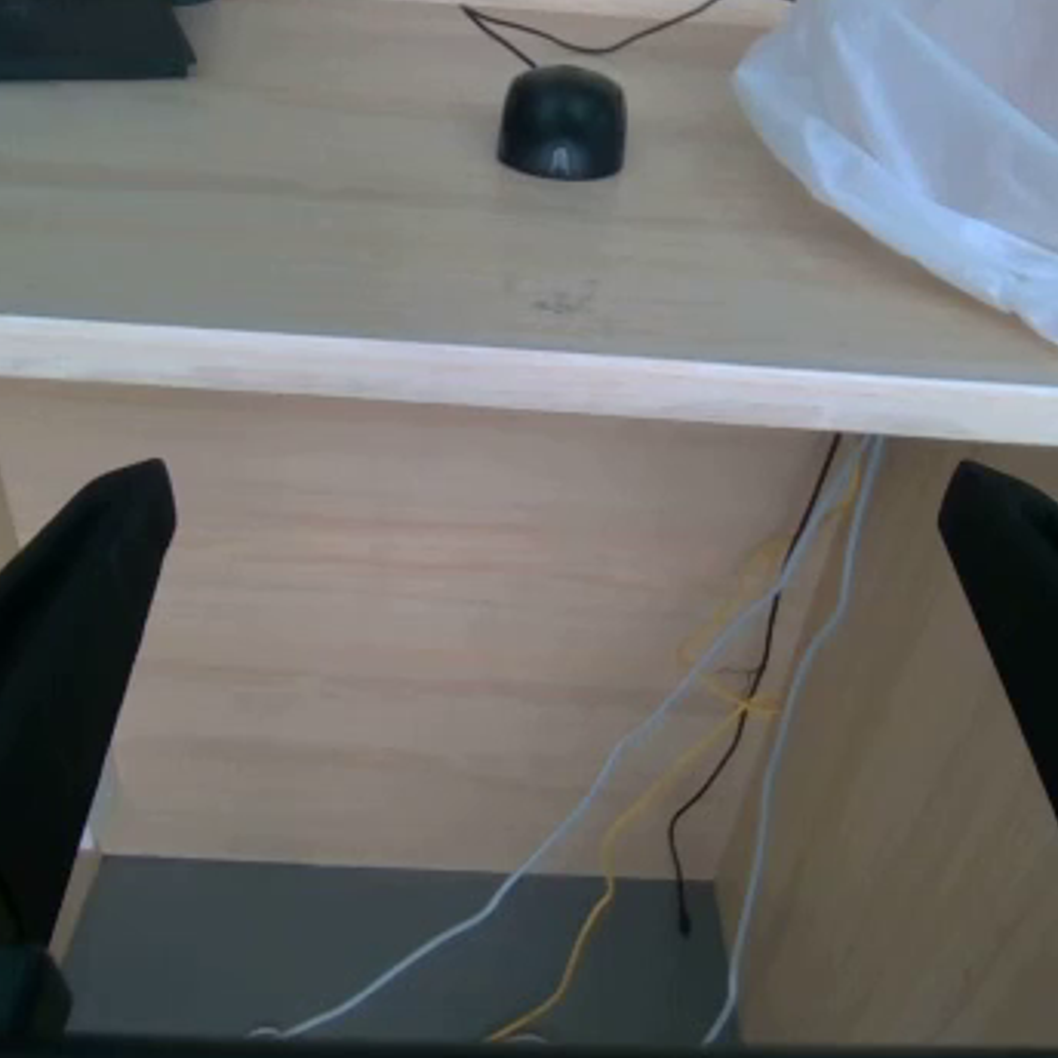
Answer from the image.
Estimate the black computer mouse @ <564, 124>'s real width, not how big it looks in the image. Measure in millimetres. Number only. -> 46
